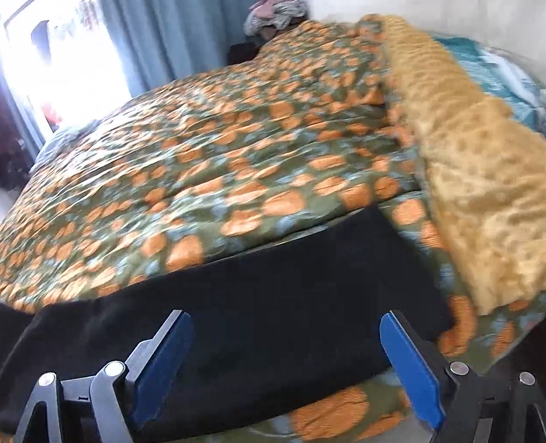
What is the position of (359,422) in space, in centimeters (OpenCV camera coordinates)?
(5.9, 14.0, 14.0)

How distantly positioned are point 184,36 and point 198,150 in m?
1.972

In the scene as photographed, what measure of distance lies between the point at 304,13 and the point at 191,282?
7.351 feet

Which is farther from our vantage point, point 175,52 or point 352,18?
point 175,52

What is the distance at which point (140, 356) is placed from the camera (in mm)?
75

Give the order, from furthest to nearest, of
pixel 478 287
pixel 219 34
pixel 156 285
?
pixel 219 34
pixel 156 285
pixel 478 287

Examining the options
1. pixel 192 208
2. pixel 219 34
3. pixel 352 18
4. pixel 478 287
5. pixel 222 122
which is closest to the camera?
pixel 478 287

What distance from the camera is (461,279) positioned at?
0.171 metres

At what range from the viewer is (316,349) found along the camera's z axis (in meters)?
0.171

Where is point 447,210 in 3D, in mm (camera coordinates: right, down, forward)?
(165, -13, 215)

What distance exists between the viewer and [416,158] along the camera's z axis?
26.2 centimetres

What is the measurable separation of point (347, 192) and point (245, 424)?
240 mm

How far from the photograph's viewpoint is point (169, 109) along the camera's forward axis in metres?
0.911

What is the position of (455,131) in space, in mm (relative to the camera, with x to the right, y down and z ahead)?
(171, -90, 201)

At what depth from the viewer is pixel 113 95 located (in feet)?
7.185

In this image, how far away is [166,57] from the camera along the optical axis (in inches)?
75.02

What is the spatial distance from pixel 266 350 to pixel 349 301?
0.240ft

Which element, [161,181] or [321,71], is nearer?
[161,181]

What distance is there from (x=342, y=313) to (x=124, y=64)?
2.606 metres

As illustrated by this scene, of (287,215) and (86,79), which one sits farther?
(86,79)

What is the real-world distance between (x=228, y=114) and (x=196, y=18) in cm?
186.1

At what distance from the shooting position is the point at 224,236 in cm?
28.0

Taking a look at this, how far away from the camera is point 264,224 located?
0.917 ft
